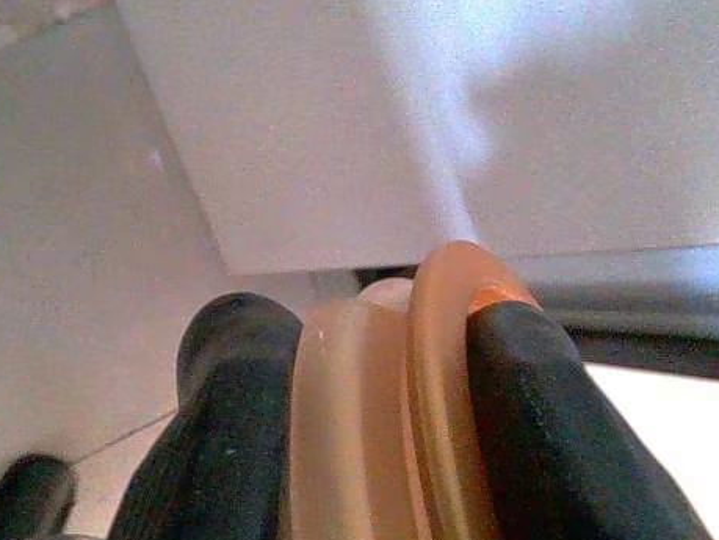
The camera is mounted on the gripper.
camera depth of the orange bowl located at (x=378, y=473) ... 0.065 m
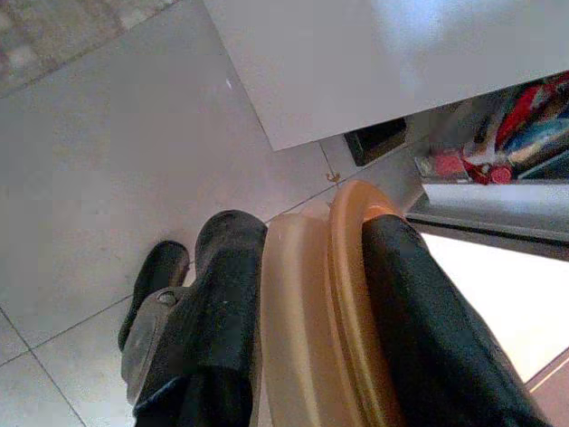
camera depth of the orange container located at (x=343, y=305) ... 0.068 m
